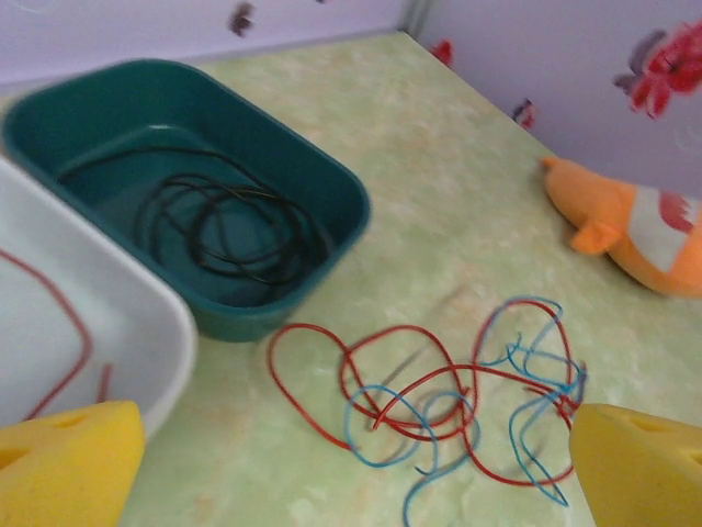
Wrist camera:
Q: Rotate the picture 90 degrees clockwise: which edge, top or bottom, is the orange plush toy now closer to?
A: bottom
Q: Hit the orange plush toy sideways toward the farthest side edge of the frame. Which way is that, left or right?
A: left
